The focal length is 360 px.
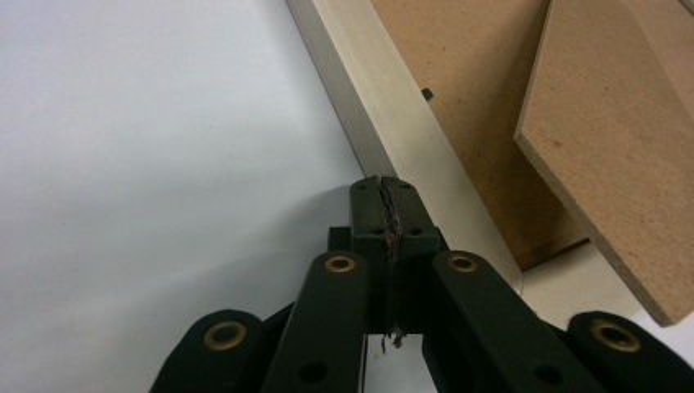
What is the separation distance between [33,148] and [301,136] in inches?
3.64

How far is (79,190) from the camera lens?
118 millimetres

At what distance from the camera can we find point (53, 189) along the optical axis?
0.380ft

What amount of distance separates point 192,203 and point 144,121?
0.125ft

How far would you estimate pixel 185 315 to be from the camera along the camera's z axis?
0.111m

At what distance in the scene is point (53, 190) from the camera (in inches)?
4.55

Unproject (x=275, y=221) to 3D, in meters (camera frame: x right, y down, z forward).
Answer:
(-0.026, 0.009, 0.131)

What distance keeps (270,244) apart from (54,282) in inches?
2.55

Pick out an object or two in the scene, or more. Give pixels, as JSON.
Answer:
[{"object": "stand", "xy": [621, 148]}, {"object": "pale rail", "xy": [385, 123]}]

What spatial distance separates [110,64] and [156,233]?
73 millimetres

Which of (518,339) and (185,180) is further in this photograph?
(185,180)

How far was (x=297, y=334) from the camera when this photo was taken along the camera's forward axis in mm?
55

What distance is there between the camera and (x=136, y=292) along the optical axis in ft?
0.362

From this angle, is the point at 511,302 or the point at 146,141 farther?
the point at 146,141

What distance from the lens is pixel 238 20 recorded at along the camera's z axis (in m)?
0.164

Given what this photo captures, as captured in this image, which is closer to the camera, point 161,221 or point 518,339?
point 518,339

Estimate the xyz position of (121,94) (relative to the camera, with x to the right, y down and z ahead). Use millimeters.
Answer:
(-86, -39, 135)

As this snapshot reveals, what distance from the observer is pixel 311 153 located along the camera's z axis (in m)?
0.147
